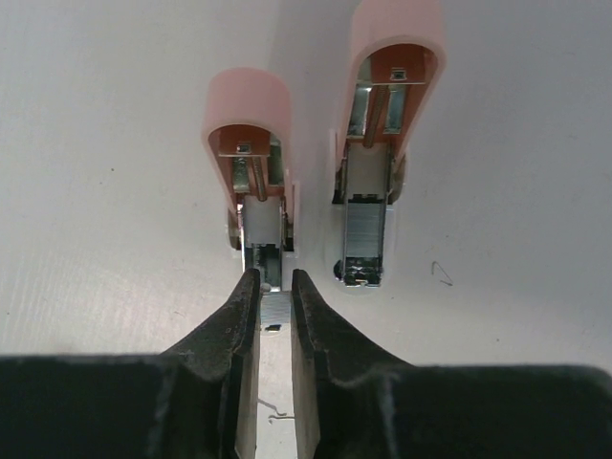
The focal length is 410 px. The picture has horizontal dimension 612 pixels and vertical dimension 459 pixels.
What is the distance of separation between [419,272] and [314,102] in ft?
0.27

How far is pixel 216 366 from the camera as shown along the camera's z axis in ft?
0.22

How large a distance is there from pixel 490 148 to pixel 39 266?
7.67 inches

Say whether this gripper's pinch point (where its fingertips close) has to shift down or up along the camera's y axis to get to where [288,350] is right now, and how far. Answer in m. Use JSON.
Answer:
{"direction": "down", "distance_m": 0.036}

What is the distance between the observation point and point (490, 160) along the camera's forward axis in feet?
0.54

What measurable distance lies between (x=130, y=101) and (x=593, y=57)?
6.98 inches

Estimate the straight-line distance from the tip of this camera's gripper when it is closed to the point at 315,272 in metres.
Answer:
0.03

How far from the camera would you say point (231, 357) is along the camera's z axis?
7.3cm

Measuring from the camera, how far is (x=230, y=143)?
0.10 metres

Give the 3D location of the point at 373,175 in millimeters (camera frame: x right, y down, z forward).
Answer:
(23, -19, 146)

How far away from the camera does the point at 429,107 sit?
0.16 m

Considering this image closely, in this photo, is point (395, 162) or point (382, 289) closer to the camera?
point (395, 162)

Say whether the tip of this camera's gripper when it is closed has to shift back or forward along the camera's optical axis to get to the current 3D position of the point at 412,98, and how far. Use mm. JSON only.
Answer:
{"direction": "back", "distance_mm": 37}

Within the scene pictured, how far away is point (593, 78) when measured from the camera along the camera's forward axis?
159mm

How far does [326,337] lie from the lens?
3.40 inches

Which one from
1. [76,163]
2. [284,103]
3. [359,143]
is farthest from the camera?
[76,163]

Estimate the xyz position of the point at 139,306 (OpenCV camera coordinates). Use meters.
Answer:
(-0.074, 0.034, 0.177)

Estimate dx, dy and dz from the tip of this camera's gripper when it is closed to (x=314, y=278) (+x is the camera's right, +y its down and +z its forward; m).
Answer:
(0.014, 0.003, 0.025)

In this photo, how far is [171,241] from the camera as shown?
0.17 m

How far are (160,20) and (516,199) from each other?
0.16m

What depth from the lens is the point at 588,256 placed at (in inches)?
6.80

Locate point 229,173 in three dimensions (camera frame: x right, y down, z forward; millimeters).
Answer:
(-23, -17, 121)

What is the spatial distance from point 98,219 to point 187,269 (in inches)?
1.71

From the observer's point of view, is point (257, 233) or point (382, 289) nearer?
point (257, 233)

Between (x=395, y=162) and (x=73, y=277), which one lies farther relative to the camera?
(x=73, y=277)

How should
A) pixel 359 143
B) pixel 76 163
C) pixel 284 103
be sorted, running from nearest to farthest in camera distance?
1. pixel 284 103
2. pixel 359 143
3. pixel 76 163

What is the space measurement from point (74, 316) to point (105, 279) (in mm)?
24
